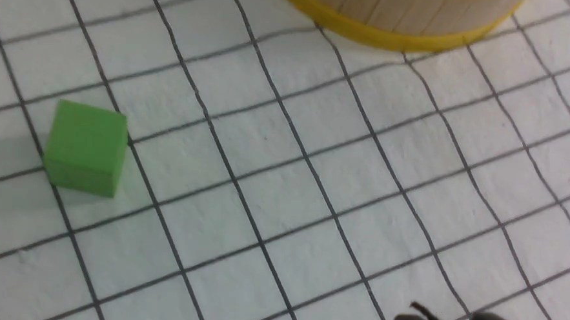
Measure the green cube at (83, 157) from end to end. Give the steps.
Physical size ~ 4.4 cm
Opposite edges: (76, 188), (96, 108)
Apparent size = sqrt((96 - 76)**2 + (188 - 108)**2) = 82 px
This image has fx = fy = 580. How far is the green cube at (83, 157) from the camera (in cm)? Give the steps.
Distance = focal length * physical size / apparent size = 580 * 4.4 / 82 = 31.1 cm
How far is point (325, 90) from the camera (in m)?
0.356
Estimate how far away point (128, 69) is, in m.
0.345
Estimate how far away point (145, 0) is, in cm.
36.4
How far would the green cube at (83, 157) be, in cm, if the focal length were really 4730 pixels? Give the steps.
Distance = focal length * physical size / apparent size = 4730 * 4.4 / 82 = 253.8 cm
